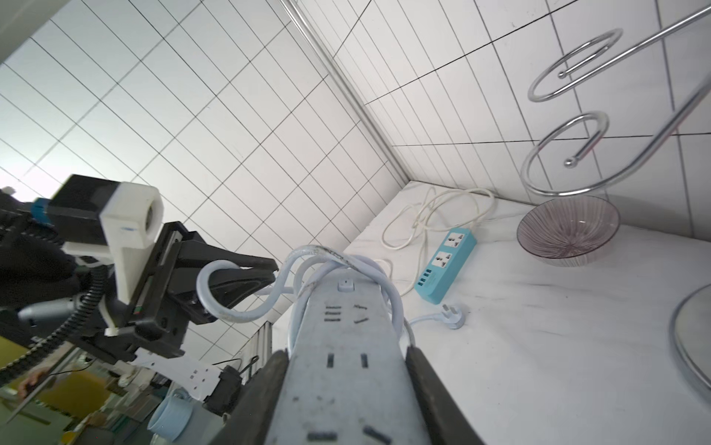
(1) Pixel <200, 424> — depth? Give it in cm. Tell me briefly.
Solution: Measured from the camera, pixel <200, 424> is 73.9 cm away.
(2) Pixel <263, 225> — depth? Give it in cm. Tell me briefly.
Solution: Measured from the camera, pixel <263, 225> is 84.2 cm away.
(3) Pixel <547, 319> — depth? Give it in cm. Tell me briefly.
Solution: Measured from the camera, pixel <547, 319> is 34.8 cm away.
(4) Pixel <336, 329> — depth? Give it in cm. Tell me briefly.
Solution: Measured from the camera, pixel <336, 329> is 11.7 cm away.
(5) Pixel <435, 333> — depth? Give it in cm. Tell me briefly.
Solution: Measured from the camera, pixel <435, 333> is 44.4 cm away.
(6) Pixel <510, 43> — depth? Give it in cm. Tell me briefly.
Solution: Measured from the camera, pixel <510, 43> is 31.9 cm away.
